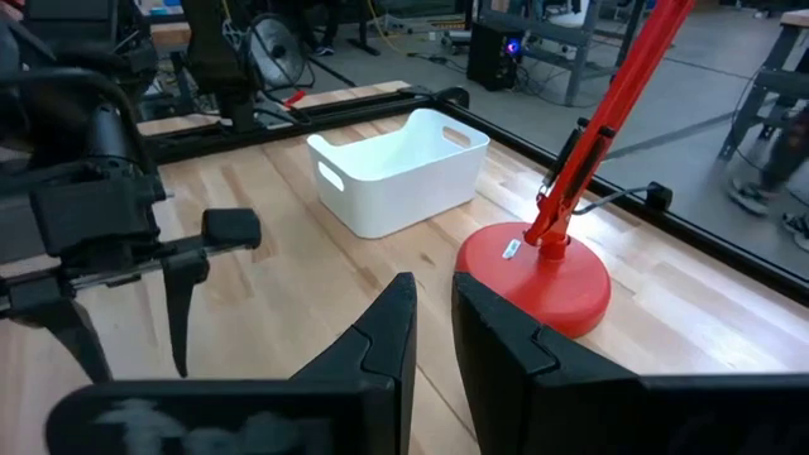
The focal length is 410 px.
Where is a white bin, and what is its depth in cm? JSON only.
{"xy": [395, 177], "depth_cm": 42.9}
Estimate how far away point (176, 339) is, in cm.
27.8
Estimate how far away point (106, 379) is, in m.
0.258
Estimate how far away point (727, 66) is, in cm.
379.0
